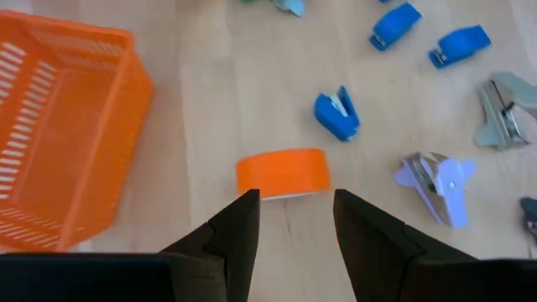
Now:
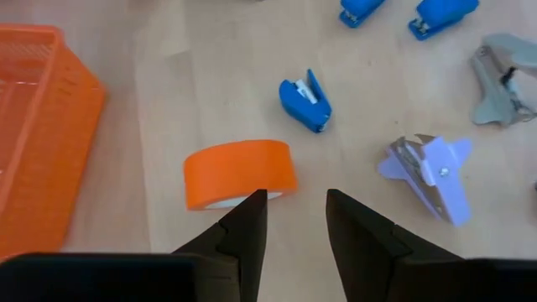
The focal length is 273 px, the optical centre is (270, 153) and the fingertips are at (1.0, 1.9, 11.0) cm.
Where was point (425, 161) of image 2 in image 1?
[438, 176]
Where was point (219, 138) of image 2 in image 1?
[256, 139]
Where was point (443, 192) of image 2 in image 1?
[448, 202]
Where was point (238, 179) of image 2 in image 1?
[285, 182]
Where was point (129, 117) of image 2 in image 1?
[174, 109]
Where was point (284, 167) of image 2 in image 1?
[321, 172]
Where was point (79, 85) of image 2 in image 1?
[137, 81]
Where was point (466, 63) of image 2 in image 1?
[474, 92]
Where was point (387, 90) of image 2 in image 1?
[406, 109]
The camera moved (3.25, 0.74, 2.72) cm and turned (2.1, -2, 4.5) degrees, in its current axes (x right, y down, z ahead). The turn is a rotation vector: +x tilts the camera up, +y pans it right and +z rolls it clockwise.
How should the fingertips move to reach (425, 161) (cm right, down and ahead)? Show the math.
Match in image 1: (438, 176)
Lens distortion: small
Without the rotation = (438, 176) rotated by (-2.1, 2, -4.5) degrees = (454, 173)
Disparity in x = 454 - 425 = 29 px
Pixels from centre = 454 - 270 = 184 px
Depth = (focal length * move right - pixels from centre * move ahead) / disparity = (273 * 3.25 - 184 * 2.72) / 29 = (887.25 - 500.48) / 29 = 386.77 / 29 = 13.3 cm
Right of the camera = (x - centre x) * depth / focal length = (425 - 270) * 13.3 / 273 = 7.6 cm
Down from the camera = (y - centre y) * depth / focal length = (161 - 153) * 13.3 / 273 = 0.4 cm
From the fingertips = (right, down, depth) - fingertips = (7.6, 0.4, 13.3) - (1.0, 1.9, 11.0) = (6.6, -1.5, 2.3) cm
Would the fingertips close on that exact spot? no
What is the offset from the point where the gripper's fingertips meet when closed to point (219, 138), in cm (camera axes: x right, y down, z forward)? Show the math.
Match in image 1: (256, 139)
Lens distortion: small
Without the rotation = (256, 139) rotated by (-2.1, 2, -4.5) degrees = (265, 150)
Disparity in x = 265 - 219 = 46 px
Pixels from centre = 265 - 270 = -5 px
Depth = (focal length * move right - pixels from centre * move ahead) / disparity = (273 * 3.25 - (-5) * 2.72) / 46 = (887.25 - (-13.6)) / 46 = 900.85 / 46 = 19.6 cm
Right of the camera = (x - centre x) * depth / focal length = (219 - 270) * 19.6 / 273 = -3.7 cm
Down from the camera = (y - centre y) * depth / focal length = (138 - 153) * 19.6 / 273 = -1.1 cm
From the fingertips = (right, down, depth) - fingertips = (-3.7, -1.1, 19.6) - (1.0, 1.9, 11.0) = (-4.7, -3.0, 8.6) cm
Would the fingertips close on that exact spot? no
